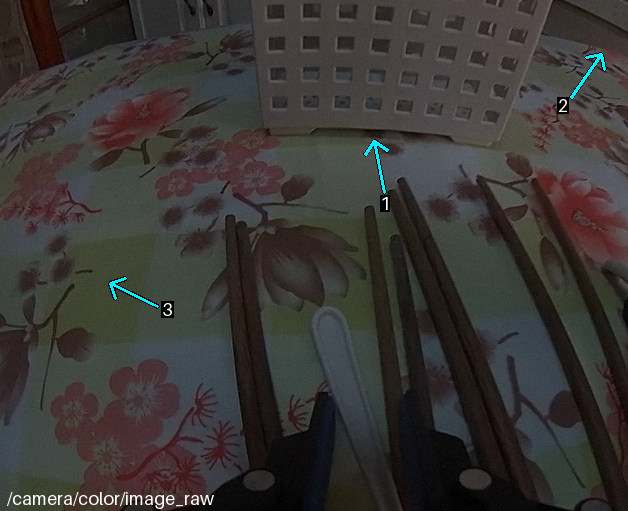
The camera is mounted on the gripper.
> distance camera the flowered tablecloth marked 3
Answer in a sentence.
The flowered tablecloth marked 3 is at a depth of 16.8 centimetres.
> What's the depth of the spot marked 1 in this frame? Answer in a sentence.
The image puts the spot marked 1 at a depth of 22.4 centimetres.
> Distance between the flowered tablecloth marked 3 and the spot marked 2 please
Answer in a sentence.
Between the flowered tablecloth marked 3 and the spot marked 2, the distance is 57.3 centimetres.
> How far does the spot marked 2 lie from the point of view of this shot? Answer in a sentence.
The range from the camera to the spot marked 2 is 37.4 centimetres.
